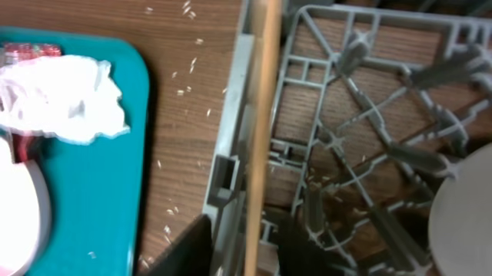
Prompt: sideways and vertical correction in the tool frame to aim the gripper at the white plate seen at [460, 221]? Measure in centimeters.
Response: right 12.5, down 3.2

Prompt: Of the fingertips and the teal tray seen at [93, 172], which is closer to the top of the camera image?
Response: the teal tray seen at [93, 172]

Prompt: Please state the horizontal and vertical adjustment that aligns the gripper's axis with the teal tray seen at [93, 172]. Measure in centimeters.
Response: left 17.3, down 8.4

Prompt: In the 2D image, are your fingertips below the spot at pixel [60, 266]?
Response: no

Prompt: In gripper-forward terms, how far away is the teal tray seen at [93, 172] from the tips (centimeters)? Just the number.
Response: 16.8

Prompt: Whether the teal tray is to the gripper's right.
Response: no

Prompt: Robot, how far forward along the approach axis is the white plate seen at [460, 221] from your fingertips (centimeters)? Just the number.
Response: 3.9

